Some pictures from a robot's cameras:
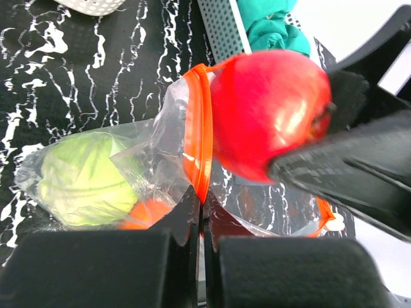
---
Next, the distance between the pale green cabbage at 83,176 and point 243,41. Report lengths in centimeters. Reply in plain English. Measured in 3D, the distance from the pale green cabbage at 83,176 to point 243,41 is 30 centimetres.
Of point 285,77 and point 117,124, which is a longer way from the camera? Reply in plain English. Comparing point 285,77 with point 117,124, the object at greater depth is point 117,124.
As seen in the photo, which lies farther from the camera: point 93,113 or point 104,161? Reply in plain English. Between point 93,113 and point 104,161, the greater distance from the camera belongs to point 93,113.
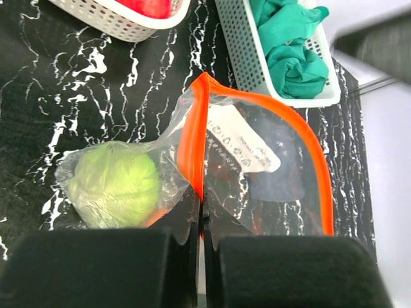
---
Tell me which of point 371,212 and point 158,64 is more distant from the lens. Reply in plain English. As for point 371,212 and point 158,64, the farther away is point 371,212.
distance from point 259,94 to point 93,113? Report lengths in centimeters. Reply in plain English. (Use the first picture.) distance from point 259,94 to point 93,113 is roughly 26 centimetres
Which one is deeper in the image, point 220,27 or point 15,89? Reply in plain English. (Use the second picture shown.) From the camera's viewpoint, the farther of point 15,89 and point 220,27 is point 220,27.
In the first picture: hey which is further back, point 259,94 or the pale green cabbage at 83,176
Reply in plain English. Of point 259,94 and the pale green cabbage at 83,176, the more remote from the camera is the pale green cabbage at 83,176.
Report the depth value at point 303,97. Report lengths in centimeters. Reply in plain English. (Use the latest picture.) Relative to the camera, point 303,97 sits at a depth of 49 centimetres.
